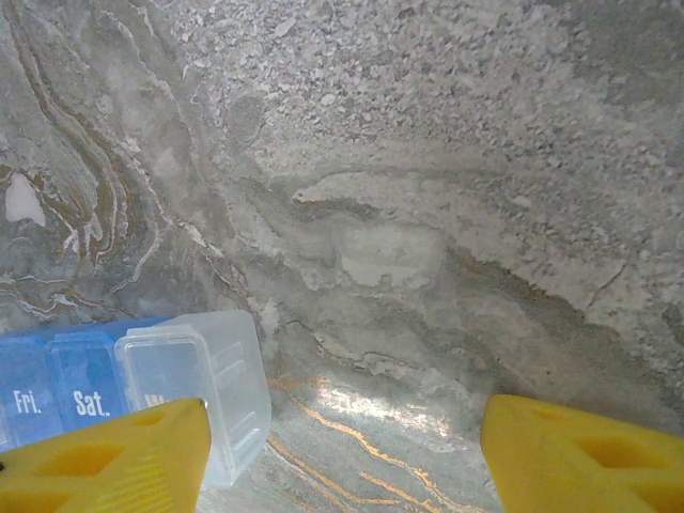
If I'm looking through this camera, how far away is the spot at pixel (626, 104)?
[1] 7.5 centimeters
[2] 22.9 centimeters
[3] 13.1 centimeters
1
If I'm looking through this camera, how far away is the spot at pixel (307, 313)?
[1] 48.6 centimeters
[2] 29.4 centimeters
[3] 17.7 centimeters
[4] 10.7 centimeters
4
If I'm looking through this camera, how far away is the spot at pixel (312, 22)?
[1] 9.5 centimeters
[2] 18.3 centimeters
1
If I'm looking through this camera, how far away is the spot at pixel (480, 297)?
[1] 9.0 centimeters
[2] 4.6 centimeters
1
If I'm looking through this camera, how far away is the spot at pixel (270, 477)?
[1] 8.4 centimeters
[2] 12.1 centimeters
2
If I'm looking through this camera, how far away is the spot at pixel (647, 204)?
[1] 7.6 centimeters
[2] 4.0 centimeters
1
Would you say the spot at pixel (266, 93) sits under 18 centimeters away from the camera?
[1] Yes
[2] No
1
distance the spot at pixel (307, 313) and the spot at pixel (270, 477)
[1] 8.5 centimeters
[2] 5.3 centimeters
2
